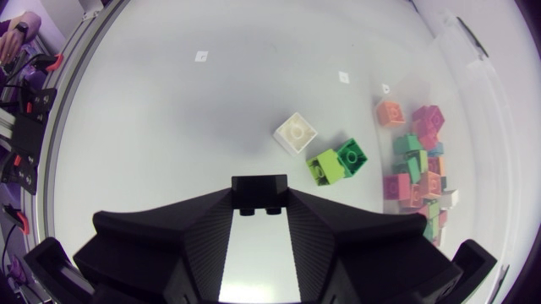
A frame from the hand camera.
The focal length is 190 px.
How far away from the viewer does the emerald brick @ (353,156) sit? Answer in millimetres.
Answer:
196 millimetres
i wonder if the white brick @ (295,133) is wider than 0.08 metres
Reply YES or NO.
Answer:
NO
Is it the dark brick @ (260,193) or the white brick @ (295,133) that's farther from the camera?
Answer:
the white brick
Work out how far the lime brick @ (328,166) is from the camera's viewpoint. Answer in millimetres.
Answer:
176 millimetres
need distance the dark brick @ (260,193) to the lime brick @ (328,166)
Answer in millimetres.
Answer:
99 millimetres
